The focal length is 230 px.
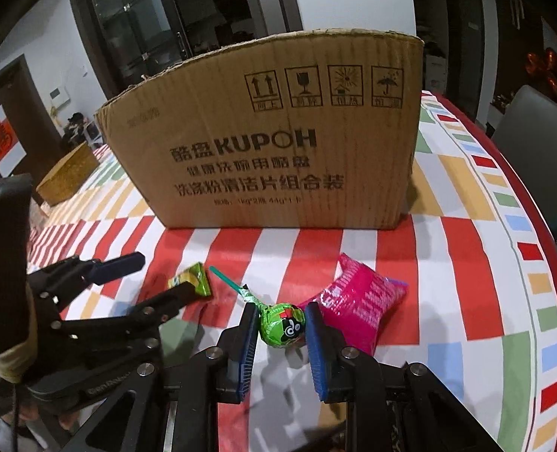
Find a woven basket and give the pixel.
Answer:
(66,174)

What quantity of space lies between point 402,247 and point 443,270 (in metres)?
0.040

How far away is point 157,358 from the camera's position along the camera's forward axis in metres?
0.091

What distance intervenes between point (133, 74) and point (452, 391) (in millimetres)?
2164

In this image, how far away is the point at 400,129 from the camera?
0.110m

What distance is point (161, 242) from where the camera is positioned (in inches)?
9.01

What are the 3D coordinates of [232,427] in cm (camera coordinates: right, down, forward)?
(-3.1, 12.9, 10.4)

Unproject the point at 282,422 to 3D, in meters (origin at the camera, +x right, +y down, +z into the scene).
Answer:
(0.002, 0.119, 0.104)

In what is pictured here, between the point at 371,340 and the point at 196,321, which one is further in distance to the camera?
the point at 196,321

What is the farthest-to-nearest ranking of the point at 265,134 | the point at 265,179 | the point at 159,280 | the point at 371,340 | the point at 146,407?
the point at 159,280 > the point at 265,179 > the point at 265,134 > the point at 371,340 > the point at 146,407

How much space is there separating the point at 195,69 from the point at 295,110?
6.2 centimetres

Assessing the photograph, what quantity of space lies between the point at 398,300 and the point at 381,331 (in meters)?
0.024

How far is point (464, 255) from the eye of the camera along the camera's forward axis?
0.488 feet

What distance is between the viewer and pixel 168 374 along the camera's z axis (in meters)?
0.066

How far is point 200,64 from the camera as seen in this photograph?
0.098m

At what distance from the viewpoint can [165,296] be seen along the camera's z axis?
0.437ft

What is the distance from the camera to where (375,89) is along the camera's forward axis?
96mm

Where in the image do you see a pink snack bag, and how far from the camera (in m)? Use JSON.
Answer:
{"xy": [357, 305], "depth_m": 0.117}

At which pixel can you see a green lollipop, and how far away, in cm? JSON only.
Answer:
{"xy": [283, 322], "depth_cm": 10.6}

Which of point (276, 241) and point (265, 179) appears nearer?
point (265, 179)
